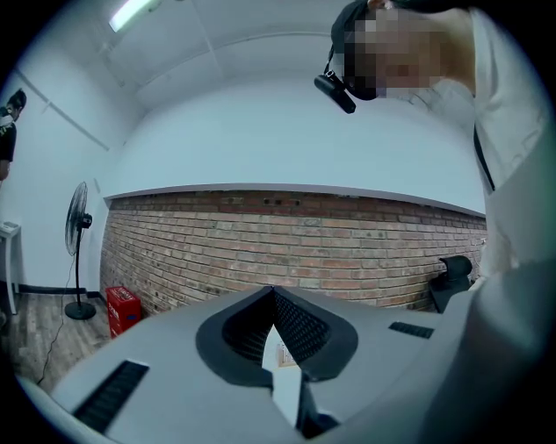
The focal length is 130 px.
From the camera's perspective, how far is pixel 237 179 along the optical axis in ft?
2.545

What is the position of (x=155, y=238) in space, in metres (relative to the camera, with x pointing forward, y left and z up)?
(0.950, 1.126, -0.151)

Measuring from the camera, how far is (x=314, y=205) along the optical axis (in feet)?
2.742

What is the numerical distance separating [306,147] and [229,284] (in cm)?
101.2

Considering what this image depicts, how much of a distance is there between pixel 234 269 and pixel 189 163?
875mm

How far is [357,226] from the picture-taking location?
2.534 feet

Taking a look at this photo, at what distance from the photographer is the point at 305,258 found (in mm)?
758

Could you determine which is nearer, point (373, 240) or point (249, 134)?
point (373, 240)

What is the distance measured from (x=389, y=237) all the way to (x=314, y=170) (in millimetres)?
667

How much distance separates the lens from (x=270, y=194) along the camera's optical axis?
0.887 m

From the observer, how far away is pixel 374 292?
0.657m

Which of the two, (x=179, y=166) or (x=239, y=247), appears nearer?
(x=239, y=247)

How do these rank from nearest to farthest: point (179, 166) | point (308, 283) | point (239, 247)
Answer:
point (308, 283) → point (239, 247) → point (179, 166)

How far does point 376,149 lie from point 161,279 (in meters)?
1.951

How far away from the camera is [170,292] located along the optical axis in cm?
80.6

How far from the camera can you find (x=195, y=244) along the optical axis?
87.2 centimetres

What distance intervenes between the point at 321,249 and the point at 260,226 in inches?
15.81

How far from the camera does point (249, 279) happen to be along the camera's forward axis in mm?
763

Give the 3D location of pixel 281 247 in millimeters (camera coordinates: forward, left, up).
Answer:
(792, -21, -152)

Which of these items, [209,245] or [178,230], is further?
[178,230]

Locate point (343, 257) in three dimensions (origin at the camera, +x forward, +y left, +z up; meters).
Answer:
(0.735, -0.396, -0.215)

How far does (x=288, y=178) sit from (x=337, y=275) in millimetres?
637

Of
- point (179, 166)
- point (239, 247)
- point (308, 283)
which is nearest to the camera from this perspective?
point (308, 283)
